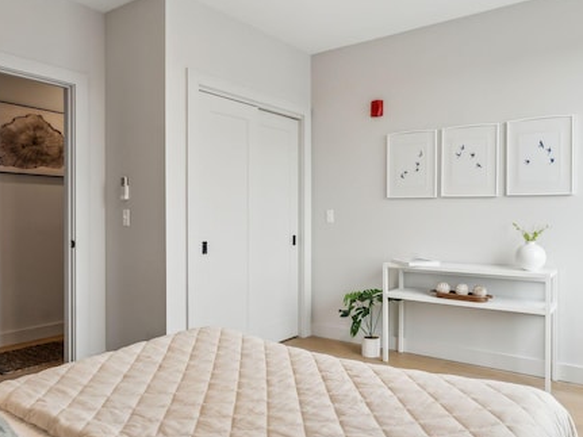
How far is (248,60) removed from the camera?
361 centimetres

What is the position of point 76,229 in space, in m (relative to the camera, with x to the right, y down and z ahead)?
(-1.41, 0.07, 3.29)

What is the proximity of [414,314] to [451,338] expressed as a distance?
334mm

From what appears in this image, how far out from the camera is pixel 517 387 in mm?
1413

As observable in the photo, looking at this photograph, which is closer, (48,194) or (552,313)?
(552,313)

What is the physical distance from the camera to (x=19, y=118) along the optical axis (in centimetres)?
423

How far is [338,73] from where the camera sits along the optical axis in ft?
13.2

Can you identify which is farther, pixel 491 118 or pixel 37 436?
pixel 491 118

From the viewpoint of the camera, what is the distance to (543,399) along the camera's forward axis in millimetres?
1349

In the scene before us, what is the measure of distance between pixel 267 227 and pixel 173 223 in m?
0.96

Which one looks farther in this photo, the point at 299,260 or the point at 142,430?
the point at 299,260

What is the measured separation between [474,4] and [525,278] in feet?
6.21

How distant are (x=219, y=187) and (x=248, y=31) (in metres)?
1.21

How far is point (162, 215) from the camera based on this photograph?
10.0 feet

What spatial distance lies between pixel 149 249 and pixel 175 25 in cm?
145

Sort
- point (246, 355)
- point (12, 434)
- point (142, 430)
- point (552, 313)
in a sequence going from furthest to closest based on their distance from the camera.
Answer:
1. point (552, 313)
2. point (246, 355)
3. point (142, 430)
4. point (12, 434)

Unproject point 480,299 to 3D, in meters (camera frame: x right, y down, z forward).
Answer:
(1.26, 0.54, 3.01)

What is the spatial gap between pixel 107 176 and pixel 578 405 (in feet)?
10.9

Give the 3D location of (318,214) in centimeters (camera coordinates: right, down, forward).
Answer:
(25, -4, 418)

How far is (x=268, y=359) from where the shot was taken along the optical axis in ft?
5.65

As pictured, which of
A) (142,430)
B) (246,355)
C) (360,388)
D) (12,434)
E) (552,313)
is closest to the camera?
(12,434)

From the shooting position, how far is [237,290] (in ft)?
11.8

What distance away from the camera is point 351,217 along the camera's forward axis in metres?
3.97
